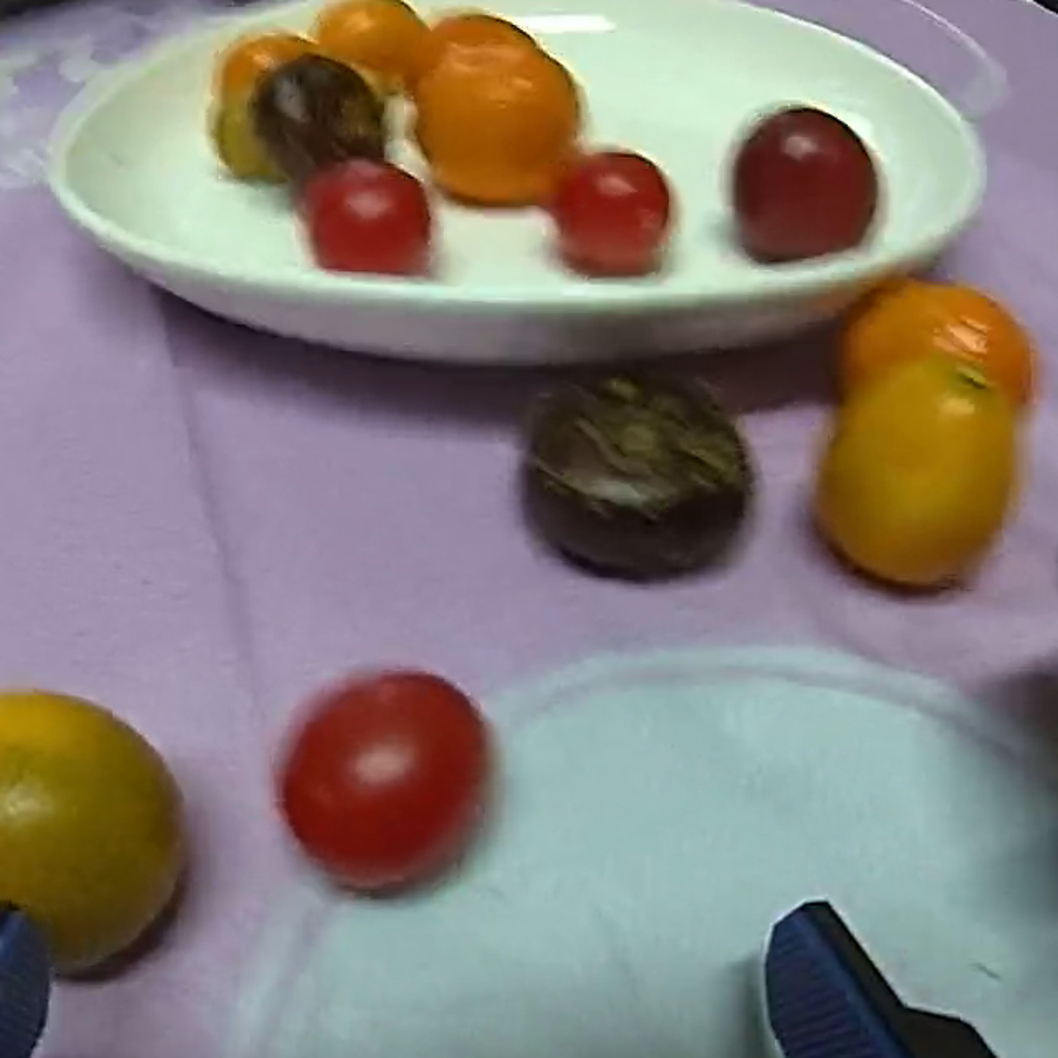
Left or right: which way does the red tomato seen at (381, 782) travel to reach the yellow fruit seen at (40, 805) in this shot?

left

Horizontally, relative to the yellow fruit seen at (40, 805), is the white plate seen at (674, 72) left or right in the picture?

right

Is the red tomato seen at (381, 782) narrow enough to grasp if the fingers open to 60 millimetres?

yes

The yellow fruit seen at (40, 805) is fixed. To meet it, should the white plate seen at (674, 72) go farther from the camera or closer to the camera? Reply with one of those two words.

closer

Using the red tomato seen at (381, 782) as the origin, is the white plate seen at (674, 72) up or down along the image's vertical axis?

up

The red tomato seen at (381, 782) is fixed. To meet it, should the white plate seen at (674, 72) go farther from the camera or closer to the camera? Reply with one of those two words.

closer

